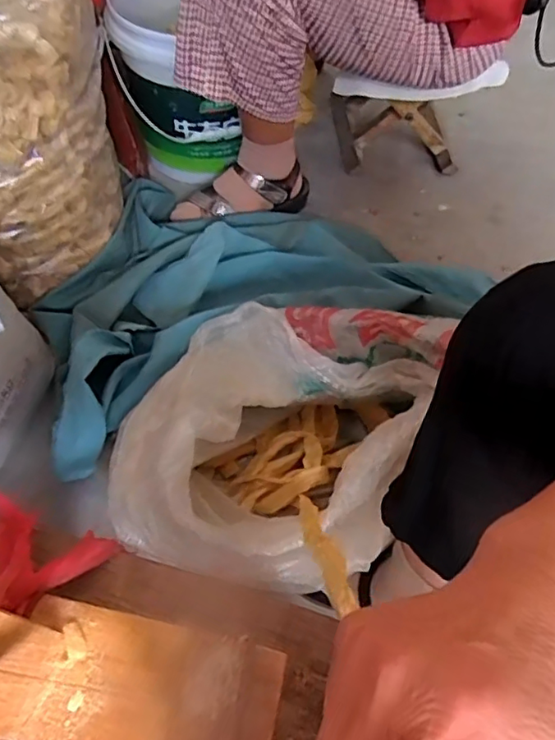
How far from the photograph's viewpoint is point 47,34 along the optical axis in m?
0.591

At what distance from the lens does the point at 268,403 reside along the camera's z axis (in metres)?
0.640

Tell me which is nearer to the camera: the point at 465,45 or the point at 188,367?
the point at 188,367

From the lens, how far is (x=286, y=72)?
706 mm

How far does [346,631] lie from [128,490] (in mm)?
333

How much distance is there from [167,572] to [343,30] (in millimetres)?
675

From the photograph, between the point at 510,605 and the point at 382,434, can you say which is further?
the point at 382,434

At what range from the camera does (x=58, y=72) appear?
616 mm

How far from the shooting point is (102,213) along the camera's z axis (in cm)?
79.3

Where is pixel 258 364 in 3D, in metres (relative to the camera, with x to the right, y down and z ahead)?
(-0.022, -0.007, 0.665)

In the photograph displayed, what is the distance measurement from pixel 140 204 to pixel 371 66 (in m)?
0.389

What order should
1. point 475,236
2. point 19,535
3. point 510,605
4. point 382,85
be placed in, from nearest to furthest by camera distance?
point 510,605, point 19,535, point 382,85, point 475,236

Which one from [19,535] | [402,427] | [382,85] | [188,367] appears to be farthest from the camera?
[382,85]

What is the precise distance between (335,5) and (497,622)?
69.6 centimetres

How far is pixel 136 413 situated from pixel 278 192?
1.519 feet

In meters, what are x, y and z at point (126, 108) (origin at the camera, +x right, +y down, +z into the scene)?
(-0.237, -0.410, 0.887)

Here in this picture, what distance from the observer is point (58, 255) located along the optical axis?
74.4 cm

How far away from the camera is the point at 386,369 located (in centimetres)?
62.7

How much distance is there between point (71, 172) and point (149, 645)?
1.968 ft

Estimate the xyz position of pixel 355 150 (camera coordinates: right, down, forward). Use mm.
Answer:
(142, -400, 1029)

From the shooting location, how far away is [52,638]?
0.864 feet

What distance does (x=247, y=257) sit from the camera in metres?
0.815

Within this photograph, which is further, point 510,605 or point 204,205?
point 204,205
